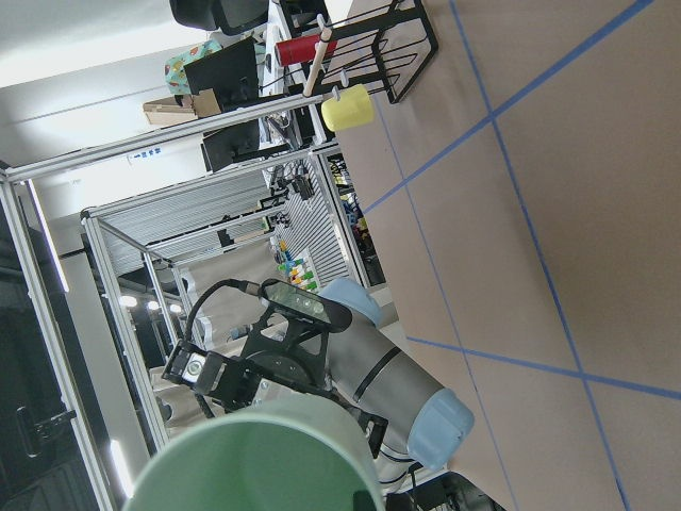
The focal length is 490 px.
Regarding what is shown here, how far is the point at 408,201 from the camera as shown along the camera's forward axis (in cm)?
112.8

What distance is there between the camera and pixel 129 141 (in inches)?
55.26

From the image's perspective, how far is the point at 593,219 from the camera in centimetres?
59.4

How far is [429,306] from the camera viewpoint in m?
1.220

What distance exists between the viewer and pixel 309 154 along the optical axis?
6.952 ft

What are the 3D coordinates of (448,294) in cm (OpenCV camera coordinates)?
(23.7, 9.0, 108.2)

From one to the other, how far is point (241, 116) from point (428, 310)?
779 mm

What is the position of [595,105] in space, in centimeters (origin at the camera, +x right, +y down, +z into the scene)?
(27.7, -16.1, 53.4)

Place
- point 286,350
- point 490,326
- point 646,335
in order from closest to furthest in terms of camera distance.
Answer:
point 286,350 < point 646,335 < point 490,326

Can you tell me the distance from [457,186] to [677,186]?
43.6cm

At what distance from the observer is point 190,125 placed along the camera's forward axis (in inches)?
55.84

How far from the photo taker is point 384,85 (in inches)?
40.04

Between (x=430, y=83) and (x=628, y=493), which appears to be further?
(x=430, y=83)

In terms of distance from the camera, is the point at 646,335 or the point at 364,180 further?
the point at 364,180

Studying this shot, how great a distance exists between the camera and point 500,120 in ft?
2.305

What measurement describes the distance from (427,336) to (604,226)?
2.566 feet

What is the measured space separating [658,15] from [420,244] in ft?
2.428

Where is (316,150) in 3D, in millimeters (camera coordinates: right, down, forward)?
(-104, -442, 2107)

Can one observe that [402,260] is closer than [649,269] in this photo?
No

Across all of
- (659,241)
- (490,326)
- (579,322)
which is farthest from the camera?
(490,326)

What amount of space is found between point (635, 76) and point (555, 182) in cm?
17.9

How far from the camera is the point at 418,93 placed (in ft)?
2.994

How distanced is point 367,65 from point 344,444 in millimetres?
988
